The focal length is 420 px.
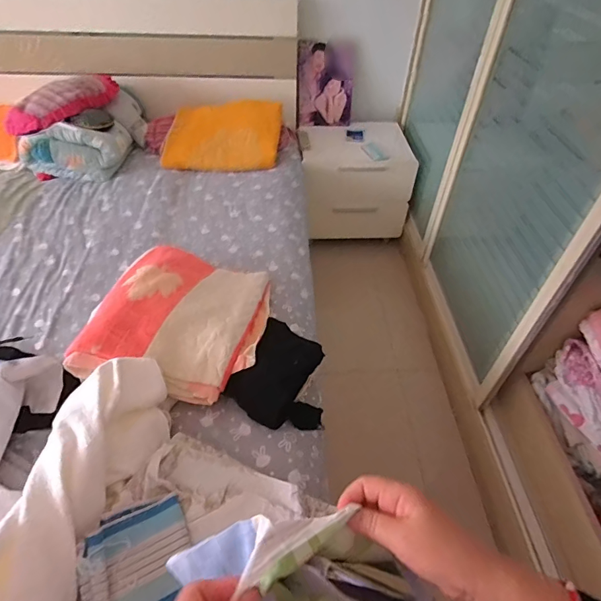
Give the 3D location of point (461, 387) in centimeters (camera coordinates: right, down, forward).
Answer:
(59.6, 32.1, 153.4)

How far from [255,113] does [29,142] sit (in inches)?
34.32

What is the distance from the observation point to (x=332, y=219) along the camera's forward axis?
2115 millimetres

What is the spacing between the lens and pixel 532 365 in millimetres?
1306

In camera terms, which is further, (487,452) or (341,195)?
(341,195)

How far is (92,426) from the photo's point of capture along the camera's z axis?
0.744 metres

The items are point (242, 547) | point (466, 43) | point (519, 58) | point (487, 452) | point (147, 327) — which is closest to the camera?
point (242, 547)

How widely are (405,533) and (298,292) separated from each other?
3.192 feet

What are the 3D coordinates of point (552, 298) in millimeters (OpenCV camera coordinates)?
(623, -6, 1028)

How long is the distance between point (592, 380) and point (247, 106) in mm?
1577

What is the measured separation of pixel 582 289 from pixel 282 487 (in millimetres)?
924

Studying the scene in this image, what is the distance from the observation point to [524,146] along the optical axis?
1234 mm

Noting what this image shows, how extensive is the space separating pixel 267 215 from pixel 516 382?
1020 millimetres

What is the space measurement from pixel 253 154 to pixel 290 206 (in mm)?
377

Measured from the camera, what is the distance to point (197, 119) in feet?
5.666

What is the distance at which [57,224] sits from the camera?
142.1cm

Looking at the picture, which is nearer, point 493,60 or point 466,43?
point 493,60

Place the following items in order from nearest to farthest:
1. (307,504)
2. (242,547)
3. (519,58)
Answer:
1. (242,547)
2. (307,504)
3. (519,58)

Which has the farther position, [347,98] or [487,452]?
[347,98]

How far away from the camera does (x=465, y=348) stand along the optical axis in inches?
60.45

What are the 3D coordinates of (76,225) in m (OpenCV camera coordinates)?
(-0.772, -0.259, 1.434)

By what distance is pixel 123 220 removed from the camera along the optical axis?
1458 millimetres

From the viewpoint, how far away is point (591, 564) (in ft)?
3.343
